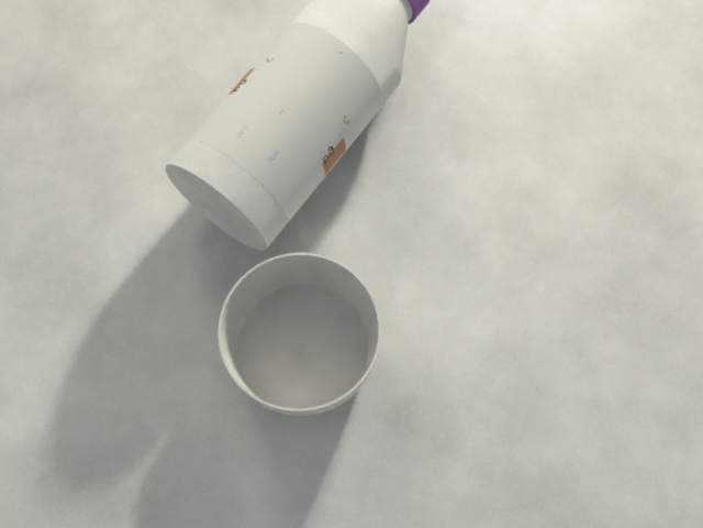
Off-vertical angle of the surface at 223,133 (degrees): 71°
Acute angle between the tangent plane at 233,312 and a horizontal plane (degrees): 84°
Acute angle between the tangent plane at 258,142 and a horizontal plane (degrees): 12°
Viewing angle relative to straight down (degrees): 19°
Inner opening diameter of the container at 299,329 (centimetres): 6.8 cm
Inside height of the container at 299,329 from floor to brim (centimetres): 3.2 cm
